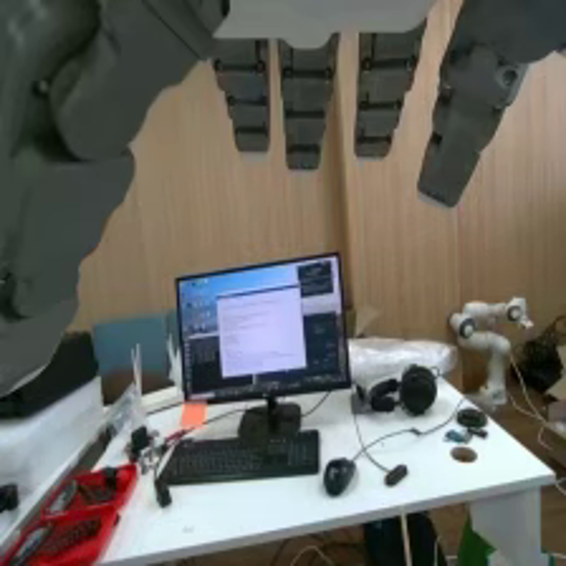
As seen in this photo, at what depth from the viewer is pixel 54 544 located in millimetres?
739

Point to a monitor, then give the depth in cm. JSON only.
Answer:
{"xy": [264, 327], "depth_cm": 107.8}

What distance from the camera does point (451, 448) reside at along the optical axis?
2.854ft

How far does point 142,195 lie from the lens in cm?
260.7

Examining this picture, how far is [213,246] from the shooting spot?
104.95 inches

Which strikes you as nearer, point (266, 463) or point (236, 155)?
point (266, 463)

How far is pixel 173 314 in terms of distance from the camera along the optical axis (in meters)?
2.555

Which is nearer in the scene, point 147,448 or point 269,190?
point 147,448

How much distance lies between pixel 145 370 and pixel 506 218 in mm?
2834

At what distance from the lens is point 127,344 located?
2433 millimetres

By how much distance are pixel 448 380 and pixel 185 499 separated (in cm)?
232.0

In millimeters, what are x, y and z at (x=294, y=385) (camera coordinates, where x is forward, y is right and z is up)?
(1063, 24, -239)

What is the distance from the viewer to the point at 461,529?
154.0cm

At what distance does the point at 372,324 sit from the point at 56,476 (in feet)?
6.591

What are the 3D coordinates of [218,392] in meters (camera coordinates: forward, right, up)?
(1.085, -0.213, -0.262)

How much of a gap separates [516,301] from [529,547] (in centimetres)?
204.7

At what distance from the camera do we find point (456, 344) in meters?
2.571

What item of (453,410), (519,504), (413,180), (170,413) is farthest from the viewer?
(413,180)
